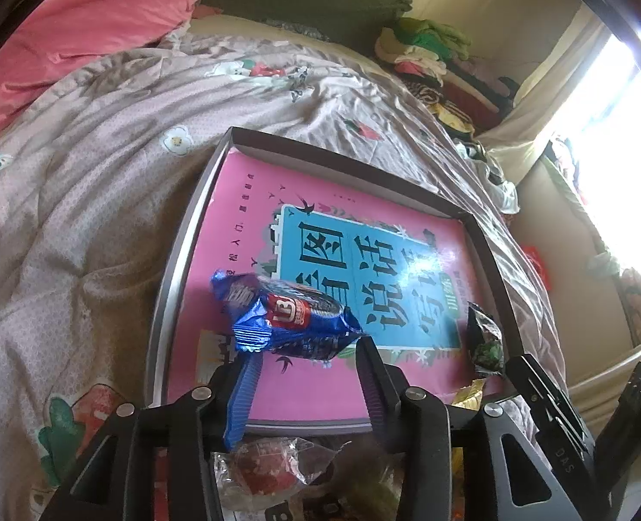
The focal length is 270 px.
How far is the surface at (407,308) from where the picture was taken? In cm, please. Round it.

20 cm

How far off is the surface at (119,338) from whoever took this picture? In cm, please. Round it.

11 cm

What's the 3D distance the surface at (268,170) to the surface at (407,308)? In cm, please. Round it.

17 cm

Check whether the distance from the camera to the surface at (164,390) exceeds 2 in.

yes

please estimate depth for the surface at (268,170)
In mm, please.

227 mm

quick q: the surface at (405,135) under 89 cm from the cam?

yes

